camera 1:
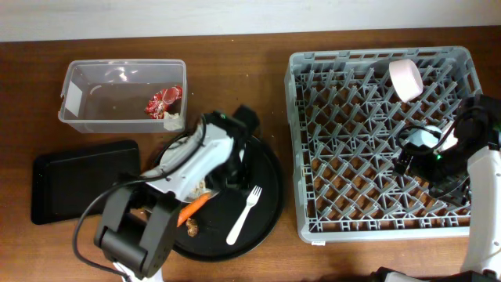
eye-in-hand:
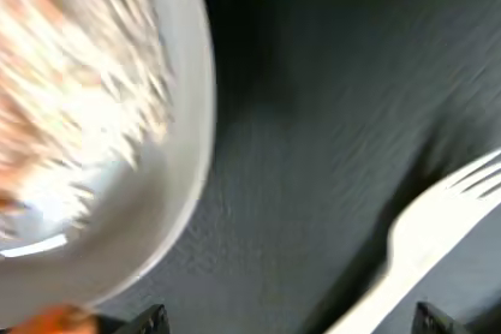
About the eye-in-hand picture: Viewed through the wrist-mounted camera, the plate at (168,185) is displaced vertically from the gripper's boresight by 21mm up.
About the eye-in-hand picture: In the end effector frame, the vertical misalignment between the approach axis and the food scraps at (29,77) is 54mm up.
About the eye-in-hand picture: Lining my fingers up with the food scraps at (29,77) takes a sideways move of 65mm left.
